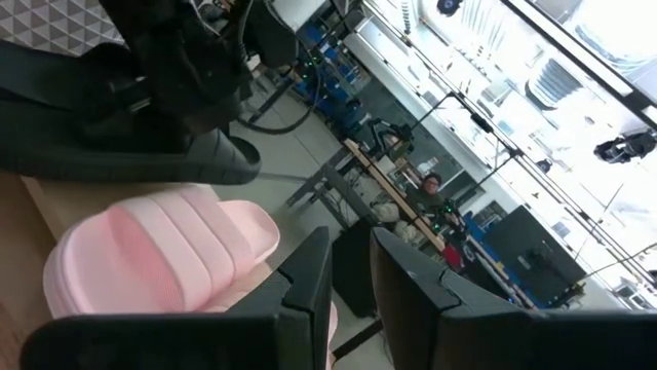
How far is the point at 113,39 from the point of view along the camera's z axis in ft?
1.279

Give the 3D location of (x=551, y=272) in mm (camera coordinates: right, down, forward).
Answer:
(1768, 710, 2594)

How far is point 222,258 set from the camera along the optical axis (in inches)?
9.86

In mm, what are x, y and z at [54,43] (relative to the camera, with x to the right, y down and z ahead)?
(-295, -150, 359)

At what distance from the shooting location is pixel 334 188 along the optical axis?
126.11 inches

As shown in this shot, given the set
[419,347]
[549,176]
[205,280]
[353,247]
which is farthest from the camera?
[549,176]

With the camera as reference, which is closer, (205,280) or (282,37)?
(205,280)

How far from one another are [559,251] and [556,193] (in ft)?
5.432

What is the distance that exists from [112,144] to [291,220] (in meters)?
2.576

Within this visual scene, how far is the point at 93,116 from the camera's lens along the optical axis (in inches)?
10.51

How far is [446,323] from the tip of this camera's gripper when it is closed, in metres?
0.052

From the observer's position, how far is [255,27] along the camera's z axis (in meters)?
0.274

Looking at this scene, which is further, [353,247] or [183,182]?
[353,247]

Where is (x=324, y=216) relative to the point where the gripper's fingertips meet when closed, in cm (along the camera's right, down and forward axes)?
(-2.7, 32.7, 329.7)

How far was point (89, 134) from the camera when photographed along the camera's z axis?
0.866 feet

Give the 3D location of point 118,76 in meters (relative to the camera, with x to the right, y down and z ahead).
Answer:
(-0.195, -0.099, 0.310)

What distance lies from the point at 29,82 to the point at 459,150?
4.512 metres

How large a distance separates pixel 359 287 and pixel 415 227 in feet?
2.472

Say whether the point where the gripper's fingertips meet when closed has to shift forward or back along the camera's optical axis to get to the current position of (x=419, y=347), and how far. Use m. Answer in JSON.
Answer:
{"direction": "back", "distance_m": 0.038}

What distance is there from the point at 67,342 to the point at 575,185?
476.4 centimetres

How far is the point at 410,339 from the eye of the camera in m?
0.076

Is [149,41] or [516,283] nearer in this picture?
[149,41]

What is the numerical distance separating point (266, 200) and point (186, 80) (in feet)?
8.329

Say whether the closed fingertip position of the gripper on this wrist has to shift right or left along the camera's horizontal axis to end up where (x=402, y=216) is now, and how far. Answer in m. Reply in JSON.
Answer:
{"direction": "right", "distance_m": 0.676}

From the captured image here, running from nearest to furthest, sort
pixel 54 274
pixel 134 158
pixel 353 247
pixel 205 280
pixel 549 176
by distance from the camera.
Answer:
pixel 54 274, pixel 205 280, pixel 134 158, pixel 353 247, pixel 549 176

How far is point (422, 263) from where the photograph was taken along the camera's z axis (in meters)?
0.079

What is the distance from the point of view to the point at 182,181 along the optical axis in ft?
1.073
